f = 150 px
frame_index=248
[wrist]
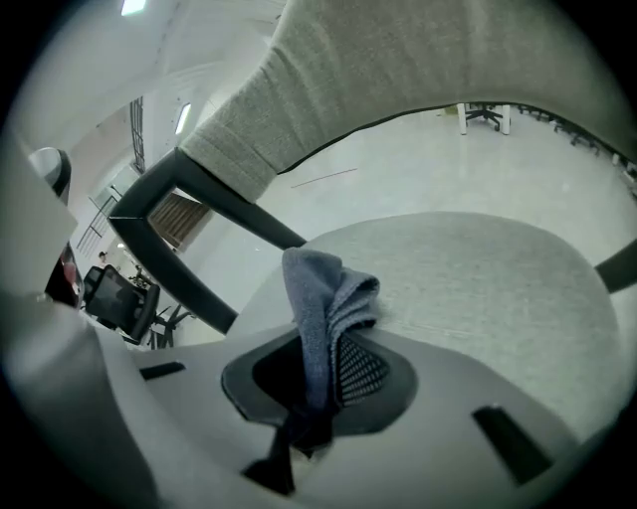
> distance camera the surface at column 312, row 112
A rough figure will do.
14 centimeters
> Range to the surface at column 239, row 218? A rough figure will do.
18 centimeters
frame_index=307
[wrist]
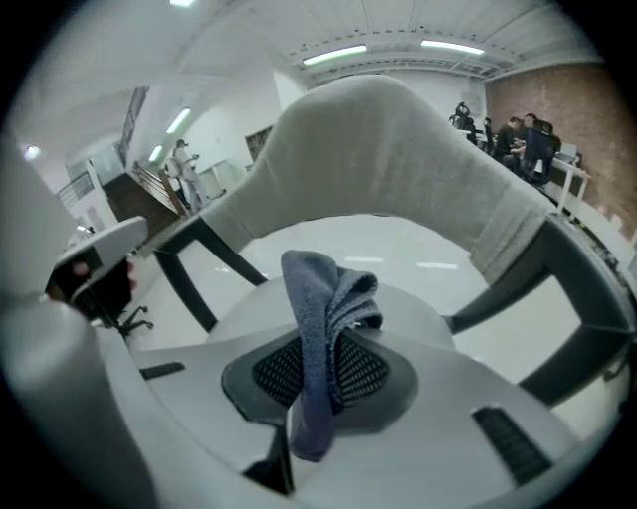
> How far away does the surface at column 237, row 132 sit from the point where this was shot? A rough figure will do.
237 centimeters
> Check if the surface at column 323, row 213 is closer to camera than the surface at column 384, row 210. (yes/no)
no
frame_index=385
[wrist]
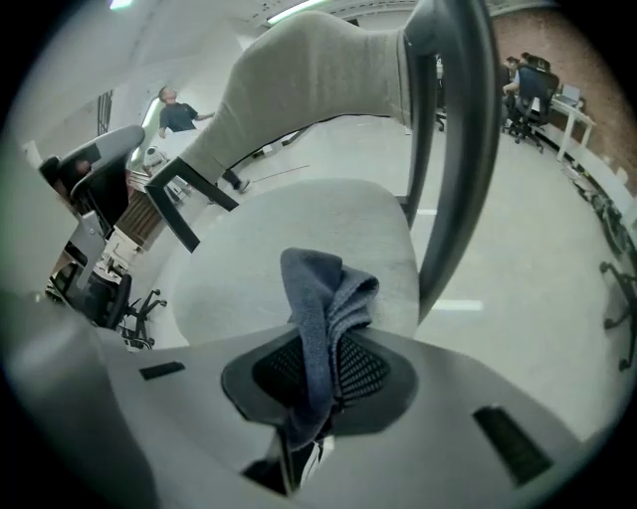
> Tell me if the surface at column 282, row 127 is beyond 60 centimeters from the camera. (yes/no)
no
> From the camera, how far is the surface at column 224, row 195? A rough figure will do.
35 centimeters
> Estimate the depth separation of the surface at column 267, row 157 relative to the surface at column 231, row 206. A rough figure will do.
196 centimeters
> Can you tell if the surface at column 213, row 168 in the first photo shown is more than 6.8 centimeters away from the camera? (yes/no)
yes
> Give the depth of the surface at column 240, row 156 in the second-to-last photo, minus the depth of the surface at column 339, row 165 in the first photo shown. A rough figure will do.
121 centimeters
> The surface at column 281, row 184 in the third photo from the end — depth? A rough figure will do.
193 centimeters
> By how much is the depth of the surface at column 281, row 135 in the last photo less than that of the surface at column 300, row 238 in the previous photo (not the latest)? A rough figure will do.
106 centimeters
